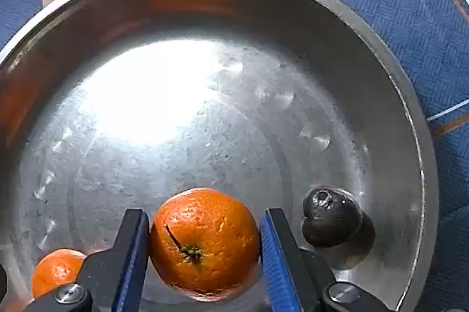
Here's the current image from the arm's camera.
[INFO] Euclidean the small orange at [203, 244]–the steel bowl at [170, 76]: 0.113 m
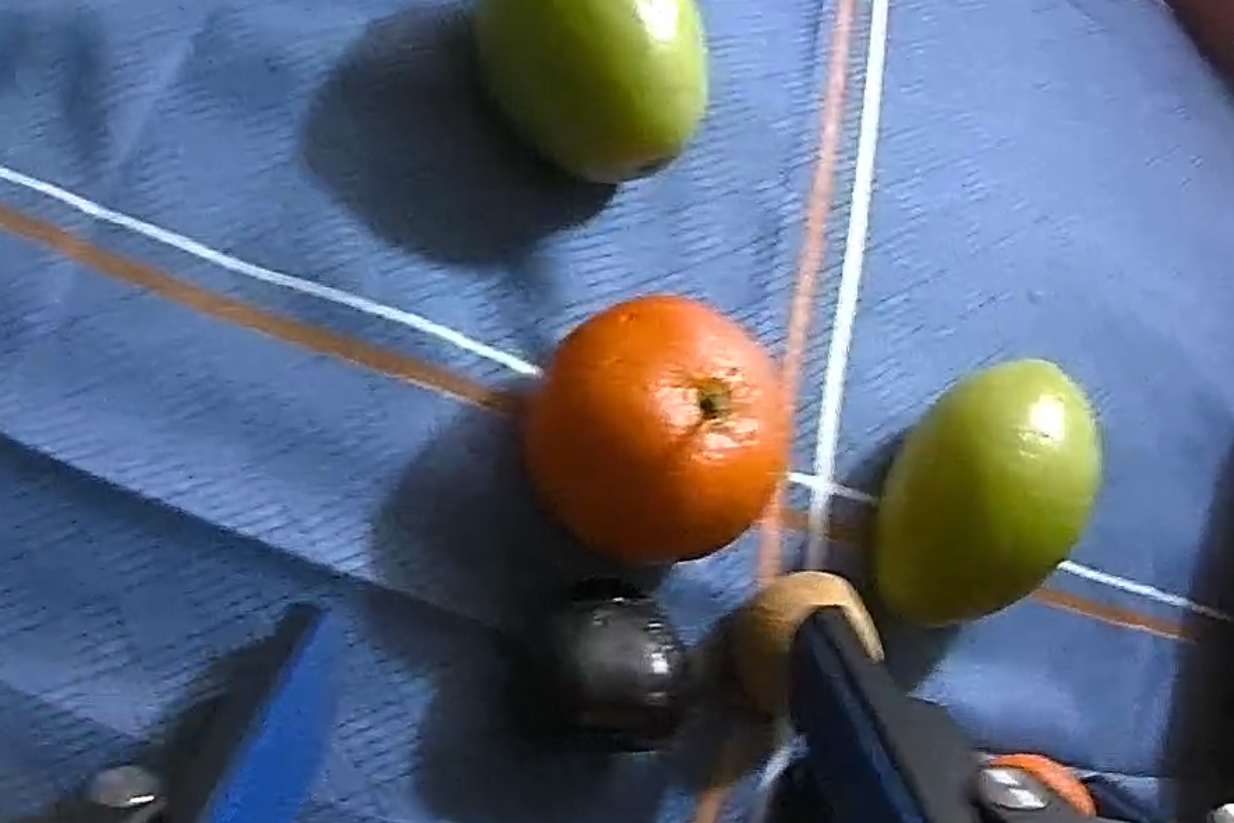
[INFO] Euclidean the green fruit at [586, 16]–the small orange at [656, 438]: 0.067 m
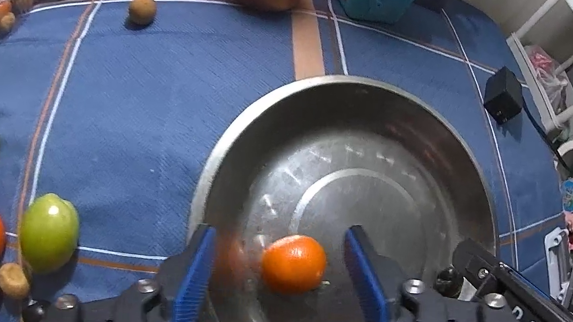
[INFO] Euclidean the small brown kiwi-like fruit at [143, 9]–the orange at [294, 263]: 0.222 m
